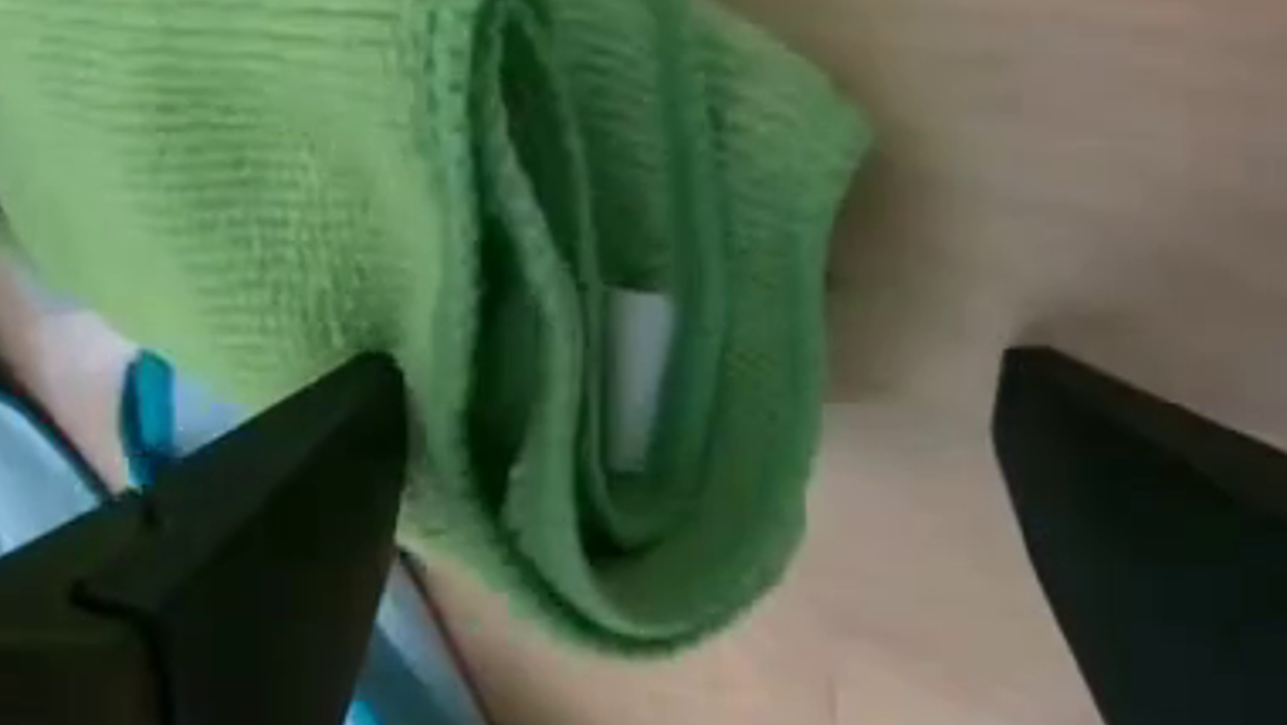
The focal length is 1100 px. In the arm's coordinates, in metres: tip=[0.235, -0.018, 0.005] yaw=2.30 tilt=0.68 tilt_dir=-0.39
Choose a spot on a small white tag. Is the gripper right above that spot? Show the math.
Small white tag: pixel (638, 313)
Where the gripper would land: (708, 382)
Gap right in the image ≈ -0.007 m
Gap up in the image ≈ 0.007 m
Image right, in the arm's axes = (cos(yaw), sin(yaw)) = (cos(2.30), sin(2.30)) = (-0.666, 0.746)
Image up, in the arm's axes = (-sin(yaw), cos(yaw)) = (-0.746, -0.666)
Move = gap right × image right + gap up × image up = -0.007 × (-0.666, 0.746) + 0.007 × (-0.746, -0.666) = (-0.001, -0.010) m
New position = tip + move = (0.235, -0.018) + (-0.001, -0.010) = (0.234, -0.028) m
Length of the move = √((-0.001)² + (-0.010)²) = 0.010 m
Lined up (within 0.02 m)? 0.010 < 0.02, so yes
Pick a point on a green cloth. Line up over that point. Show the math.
Green cloth: pixel (353, 103)
Where the gripper would land: (708, 382)
Gap right in the image ≈ -0.034 m
Gap up in the image ≈ 0.026 m
Image right, in the arm's axes = (cos(yaw), sin(yaw)) = (cos(2.30), sin(2.30)) = (-0.666, 0.746)
Image up, in the arm's axes = (-sin(yaw), cos(yaw)) = (-0.746, -0.666)
Move = gap right × image right + gap up × image up = -0.034 × (-0.666, 0.746) + 0.026 × (-0.746, -0.666) = (0.003, -0.043) m
New position = tip + move = (0.235, -0.018) + (0.003, -0.043) = (0.238, -0.061) m
Length of the move = √(0.003² + (-0.043)²) = 0.043 m
Lined up before the move (within 0.02 m)? 0.043 ≥ 0.02, so no
